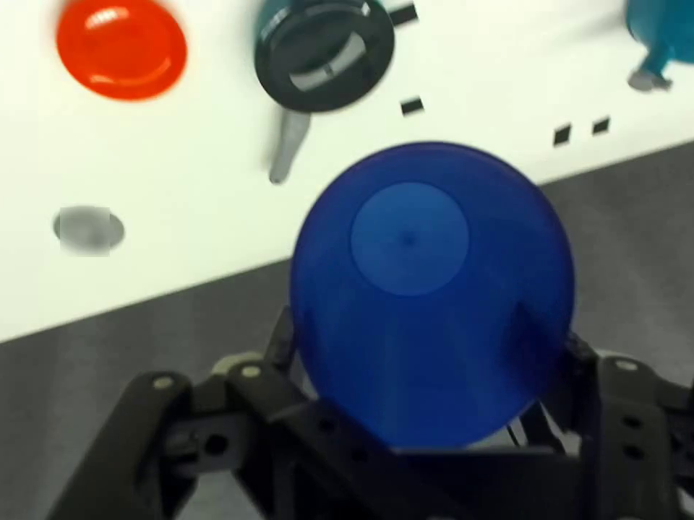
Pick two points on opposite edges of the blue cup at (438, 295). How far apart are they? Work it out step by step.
Physical span ≈ 7.4 cm
Edges: (290, 295), (573, 295)
Apparent span = 573 - 290 = 283 px
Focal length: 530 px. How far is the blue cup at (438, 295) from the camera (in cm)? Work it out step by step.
Distance from the camera = focal length * physical span / apparent span = 530 * 7.4 / 283 = 13.9 cm
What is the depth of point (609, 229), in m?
1.12
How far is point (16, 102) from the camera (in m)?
0.46
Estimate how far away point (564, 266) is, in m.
0.14
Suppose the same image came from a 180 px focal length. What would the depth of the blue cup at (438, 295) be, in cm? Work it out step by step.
Distance from the camera = focal length * physical span / apparent span = 180 * 7.4 / 283 = 4.7 cm
